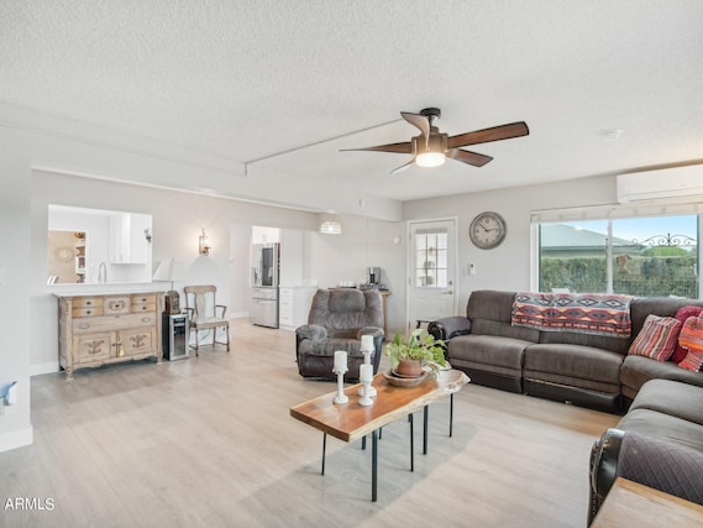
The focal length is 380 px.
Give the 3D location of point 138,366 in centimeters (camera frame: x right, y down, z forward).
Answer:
(-275, 133, 502)

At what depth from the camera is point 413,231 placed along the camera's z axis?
20.8ft

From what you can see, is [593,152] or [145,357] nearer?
[593,152]

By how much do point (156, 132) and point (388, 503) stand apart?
128 inches

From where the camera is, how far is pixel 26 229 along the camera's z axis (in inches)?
111

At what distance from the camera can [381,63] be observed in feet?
6.82

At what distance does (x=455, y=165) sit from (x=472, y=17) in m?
2.50

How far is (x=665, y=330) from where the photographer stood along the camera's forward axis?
3.33 meters

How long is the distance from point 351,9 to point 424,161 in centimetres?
119

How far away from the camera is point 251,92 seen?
2478 mm

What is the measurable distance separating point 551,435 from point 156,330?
4739mm

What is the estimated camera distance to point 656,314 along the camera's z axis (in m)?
3.63

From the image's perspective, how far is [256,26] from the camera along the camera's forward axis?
70.2 inches

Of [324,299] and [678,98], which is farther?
[324,299]

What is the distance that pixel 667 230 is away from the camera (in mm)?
4263

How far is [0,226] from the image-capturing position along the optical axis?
269 centimetres

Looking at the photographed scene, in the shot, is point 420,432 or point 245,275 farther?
point 245,275

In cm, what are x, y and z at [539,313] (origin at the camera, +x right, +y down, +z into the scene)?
(215, 57, 432)

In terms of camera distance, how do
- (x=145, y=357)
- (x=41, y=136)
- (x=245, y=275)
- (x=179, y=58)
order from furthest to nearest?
(x=245, y=275), (x=145, y=357), (x=41, y=136), (x=179, y=58)

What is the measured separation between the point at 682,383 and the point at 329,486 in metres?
2.65

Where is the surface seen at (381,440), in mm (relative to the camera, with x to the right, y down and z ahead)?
(226, 1335, 2880)

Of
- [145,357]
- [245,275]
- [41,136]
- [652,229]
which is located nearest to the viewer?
[41,136]

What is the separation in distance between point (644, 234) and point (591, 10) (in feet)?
12.4
